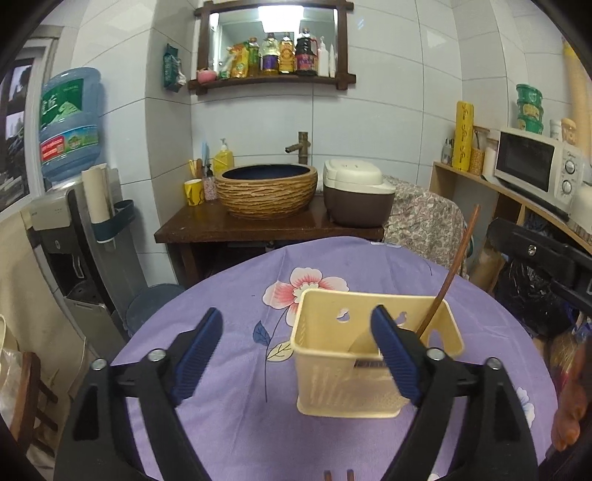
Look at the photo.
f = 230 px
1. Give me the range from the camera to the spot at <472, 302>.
About 36.8 centimeters.
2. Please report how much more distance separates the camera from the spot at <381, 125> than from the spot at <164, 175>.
About 21.7 centimeters.
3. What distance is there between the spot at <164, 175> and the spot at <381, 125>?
About 100.5 centimeters.
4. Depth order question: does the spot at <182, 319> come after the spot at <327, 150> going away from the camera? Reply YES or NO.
NO.
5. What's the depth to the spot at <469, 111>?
About 69.4 centimeters.
